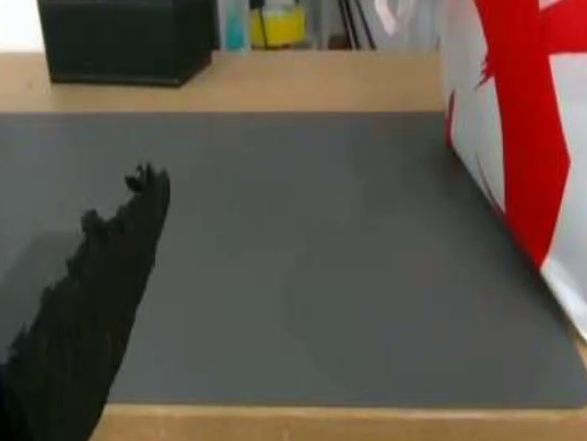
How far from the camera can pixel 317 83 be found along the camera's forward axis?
73.2 cm

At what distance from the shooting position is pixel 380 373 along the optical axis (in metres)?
0.32

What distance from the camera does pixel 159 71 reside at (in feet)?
2.45

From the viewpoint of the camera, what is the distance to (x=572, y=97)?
0.28 meters

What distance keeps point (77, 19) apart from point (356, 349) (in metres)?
0.60

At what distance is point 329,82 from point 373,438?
490mm

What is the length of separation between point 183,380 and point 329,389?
8.7cm

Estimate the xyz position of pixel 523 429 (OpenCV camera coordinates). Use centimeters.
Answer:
(12.8, 8.7, 28.6)

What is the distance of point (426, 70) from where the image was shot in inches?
29.76

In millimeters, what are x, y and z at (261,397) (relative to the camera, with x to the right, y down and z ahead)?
(-17, 76, 310)

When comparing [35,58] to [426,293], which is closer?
[426,293]

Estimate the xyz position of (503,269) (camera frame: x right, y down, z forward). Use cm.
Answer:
(15.5, 2.7, 37.7)

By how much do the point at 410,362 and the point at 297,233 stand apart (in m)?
0.15

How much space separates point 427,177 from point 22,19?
30.42 inches

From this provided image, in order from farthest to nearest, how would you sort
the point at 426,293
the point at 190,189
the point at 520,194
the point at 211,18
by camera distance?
the point at 211,18 > the point at 190,189 > the point at 426,293 > the point at 520,194

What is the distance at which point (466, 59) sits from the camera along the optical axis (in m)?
0.37

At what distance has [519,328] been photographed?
332 mm

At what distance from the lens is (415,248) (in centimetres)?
40.9

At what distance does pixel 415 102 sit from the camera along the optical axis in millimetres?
650

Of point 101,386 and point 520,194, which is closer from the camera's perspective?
point 101,386

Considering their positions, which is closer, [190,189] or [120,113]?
[190,189]

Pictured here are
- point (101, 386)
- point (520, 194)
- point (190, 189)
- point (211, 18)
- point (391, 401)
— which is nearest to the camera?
point (101, 386)

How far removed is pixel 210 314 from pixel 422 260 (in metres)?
0.16
